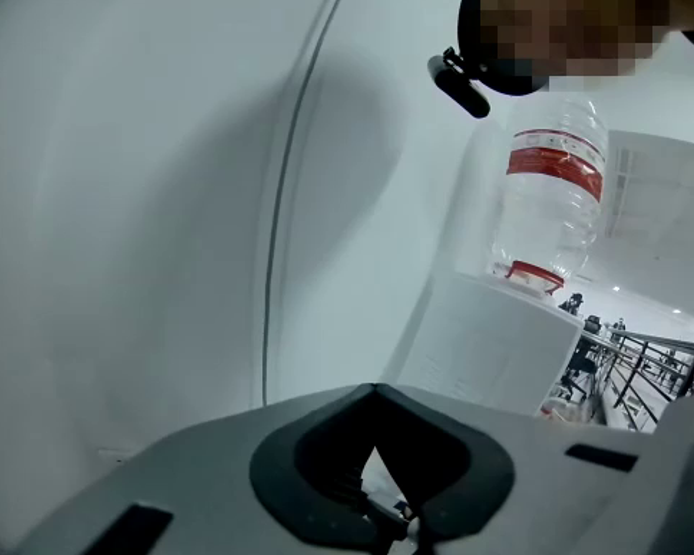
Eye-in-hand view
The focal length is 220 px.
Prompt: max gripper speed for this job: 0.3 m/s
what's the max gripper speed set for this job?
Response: the max gripper speed is set to 0.3 m/s.

Prompt: Which is nearest the camera out of the surface at (327, 169) and the surface at (429, 346)?
Response: The surface at (327, 169)

Prompt: What distance is the surface at (235, 393) from the camera at?
Response: Roughly 0.285 m

Prompt: Depth reading at the bottle seen at (551, 205)?
Response: Roughly 0.276 m

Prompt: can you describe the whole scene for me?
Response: the dark, pointed jaws of a gripper are at the bottom of the view, in front of a big pale surface with a thin dark line running down it. a clear bottle with a red label sits on a white block-like surface to the right, and part of the top right is pixelated. behind it there's a bright indoor space with dark railings and ceiling lights.

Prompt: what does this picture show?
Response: a gripper's view of a pale wall or panel, with a large clear plastic bottle standing on a white surface and a room with railings in the background.

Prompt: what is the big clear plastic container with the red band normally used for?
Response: holding drinking water

